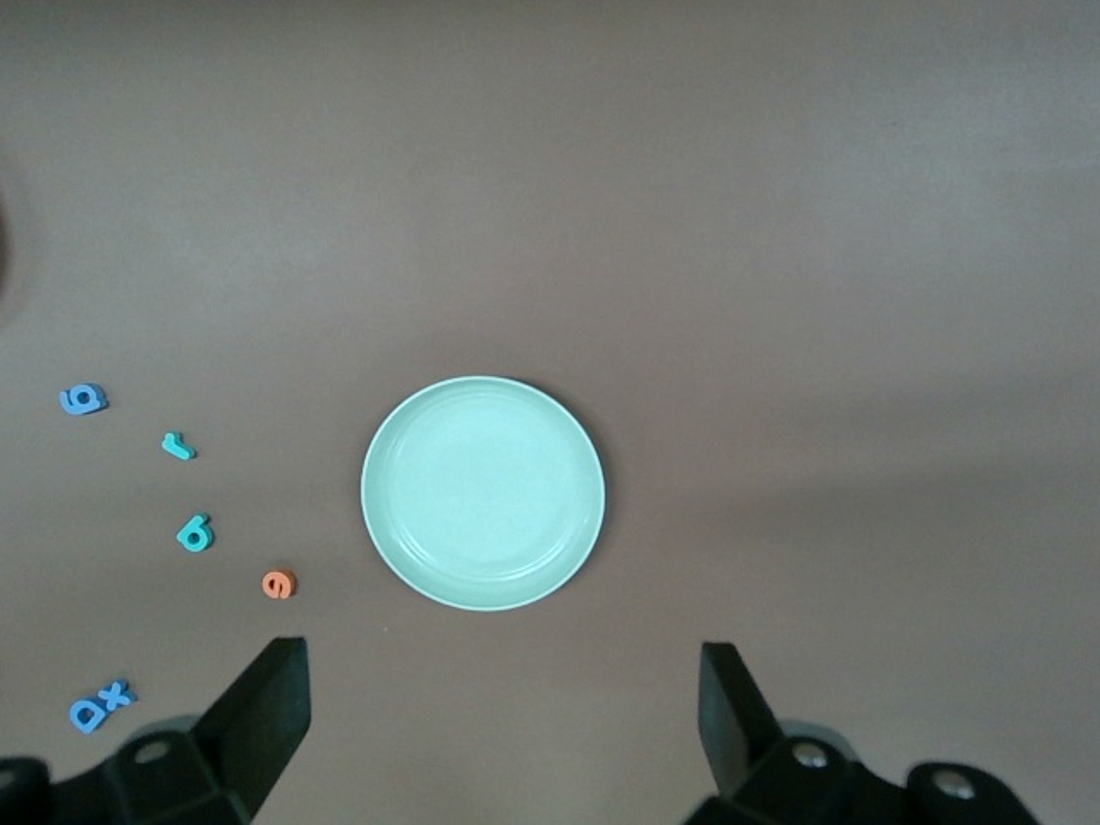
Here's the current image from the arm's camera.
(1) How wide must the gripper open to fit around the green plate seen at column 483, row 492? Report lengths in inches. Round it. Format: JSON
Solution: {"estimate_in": 8}
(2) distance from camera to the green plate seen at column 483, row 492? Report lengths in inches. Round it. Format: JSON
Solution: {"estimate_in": 22}
